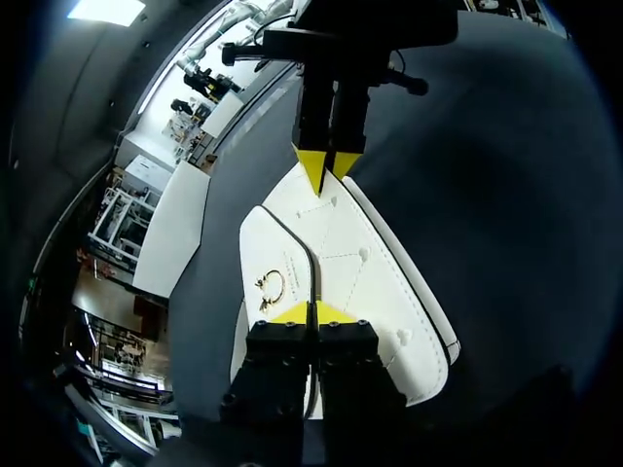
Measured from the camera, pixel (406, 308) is 9.2 cm away.
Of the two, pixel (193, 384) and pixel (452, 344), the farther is pixel (193, 384).
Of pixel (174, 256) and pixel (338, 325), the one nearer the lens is pixel (338, 325).
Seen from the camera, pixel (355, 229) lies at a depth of 11.9 cm.
